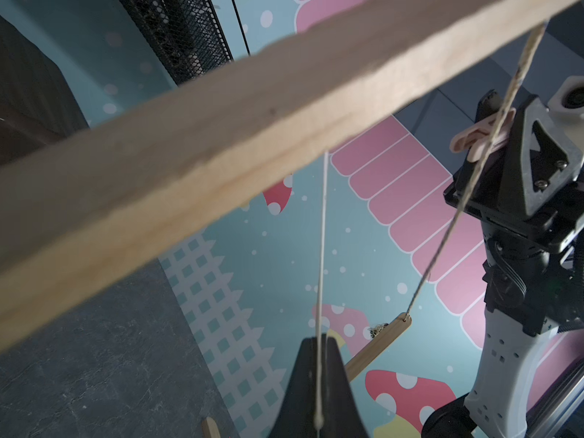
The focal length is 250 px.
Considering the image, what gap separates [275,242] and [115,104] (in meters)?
0.50

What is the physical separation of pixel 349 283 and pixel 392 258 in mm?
155

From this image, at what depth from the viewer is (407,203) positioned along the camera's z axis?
2.575 feet

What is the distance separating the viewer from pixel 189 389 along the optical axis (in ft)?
1.85

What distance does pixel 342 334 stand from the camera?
70.1 cm

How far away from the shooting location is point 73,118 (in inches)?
10.76

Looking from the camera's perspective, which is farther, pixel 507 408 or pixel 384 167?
pixel 384 167

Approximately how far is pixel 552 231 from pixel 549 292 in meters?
0.12

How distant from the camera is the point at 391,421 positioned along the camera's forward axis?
629 mm

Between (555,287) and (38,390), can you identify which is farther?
(38,390)

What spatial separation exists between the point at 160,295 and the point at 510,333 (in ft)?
2.40

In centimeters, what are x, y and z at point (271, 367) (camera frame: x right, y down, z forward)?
(-5.3, 38.6, 70.2)

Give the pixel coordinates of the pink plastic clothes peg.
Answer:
(470,138)

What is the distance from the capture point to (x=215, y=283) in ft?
2.59

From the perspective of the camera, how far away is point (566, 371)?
22.74 inches

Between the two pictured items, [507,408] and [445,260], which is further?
[445,260]

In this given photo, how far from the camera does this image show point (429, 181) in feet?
2.61

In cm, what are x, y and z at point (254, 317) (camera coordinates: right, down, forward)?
(-10.5, 27.1, 74.6)
